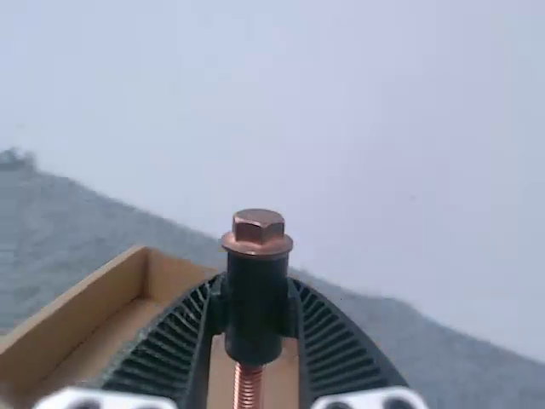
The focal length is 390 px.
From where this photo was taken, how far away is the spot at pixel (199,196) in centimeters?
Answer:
45.2
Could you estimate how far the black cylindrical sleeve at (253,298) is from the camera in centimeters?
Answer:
11.5
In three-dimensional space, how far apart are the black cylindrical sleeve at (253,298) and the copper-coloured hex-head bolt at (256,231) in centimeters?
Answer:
2.0
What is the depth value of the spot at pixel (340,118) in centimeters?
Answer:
39.4
